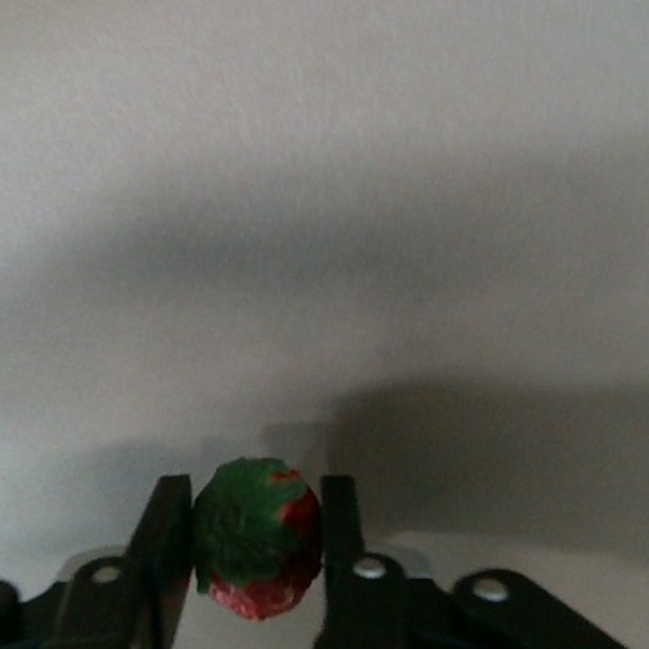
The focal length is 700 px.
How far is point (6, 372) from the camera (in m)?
0.202
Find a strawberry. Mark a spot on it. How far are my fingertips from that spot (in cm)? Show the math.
Where the fingertips would meet: at (256, 512), depth ≈ 16.4 cm
Strawberry: at (255, 538), depth ≈ 14.2 cm
Ahead = object depth − fingertip depth = 14.2 − 16.4 = -2.2 cm
Right of the fingertips ≈ 0.1 cm
Down from the fingertips ≈ -0.3 cm
Straight-line distance = √(ahead² + right² + down²) = √((-2.2)² + 0.1² + (-0.3)²) = 2.2 cm
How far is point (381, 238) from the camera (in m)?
0.151
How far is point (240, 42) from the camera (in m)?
0.153
